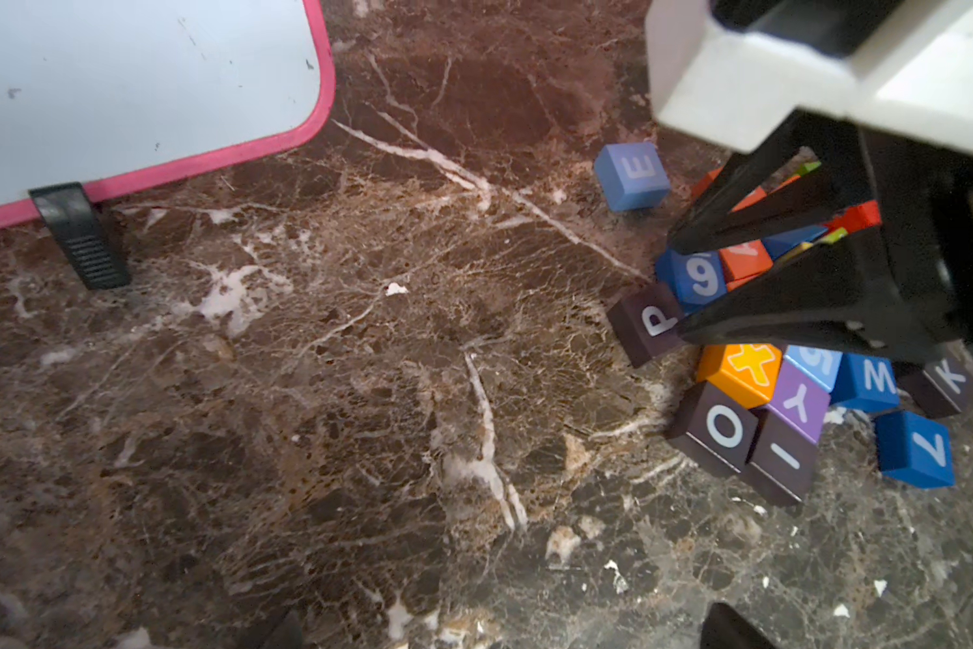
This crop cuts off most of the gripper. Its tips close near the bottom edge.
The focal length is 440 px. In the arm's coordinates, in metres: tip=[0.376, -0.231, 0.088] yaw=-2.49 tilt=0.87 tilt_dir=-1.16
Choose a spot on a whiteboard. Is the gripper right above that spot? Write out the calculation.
Whiteboard: pixel (35, 93)
Going straight down, the gripper lands at: (446, 602)
Gap right in the image ~ -0.139 m
Gap up in the image ~ 0.136 m
Image right, in the arm's axes = (cos(yaw), sin(yaw)) = (cos(-2.49), sin(-2.49)) = (-0.795, -0.606)
Image up, in the arm's axes = (-sin(yaw), cos(yaw)) = (0.606, -0.795)
Move = gap right * image right + gap up * image up = -0.139 * (-0.795, -0.606) + 0.136 * (0.606, -0.795) = (0.193, -0.024) m
Target = tip + move = (0.376, -0.231) + (0.193, -0.024) = (0.569, -0.255) m
Length of the move = sqrt(0.193**2 + (-0.024)**2) = 0.194 m
Lined up (within 0.02 m)? 0.194 >= 0.02, so no
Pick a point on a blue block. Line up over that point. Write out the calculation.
Blue block: pixel (912, 441)
Going straight down, the gripper lands at: (446, 602)
Gap right in the image ~ 0.232 m
Gap up in the image ~ 0.065 m
Image right, in the arm's axes = (cos(yaw), sin(yaw)) = (cos(-2.49), sin(-2.49)) = (-0.795, -0.606)
Image up, in the arm's axes = (-sin(yaw), cos(yaw)) = (0.606, -0.795)
Move = gap right * image right + gap up * image up = 0.232 * (-0.795, -0.606) + 0.065 * (0.606, -0.795) = (-0.145, -0.192) m
Target = tip + move = (0.376, -0.231) + (-0.145, -0.192) = (0.231, -0.423) m
Length of the move = sqrt((-0.145)**2 + (-0.192)**2) = 0.241 m
Lined up before moving (within 0.02 m)? 0.241 >= 0.02, so no
